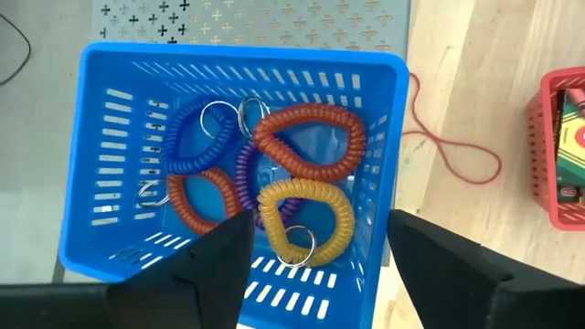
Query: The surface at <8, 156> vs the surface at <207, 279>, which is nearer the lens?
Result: the surface at <207, 279>
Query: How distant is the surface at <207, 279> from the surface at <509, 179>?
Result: roughly 29 cm
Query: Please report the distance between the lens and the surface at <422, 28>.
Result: roughly 27 cm
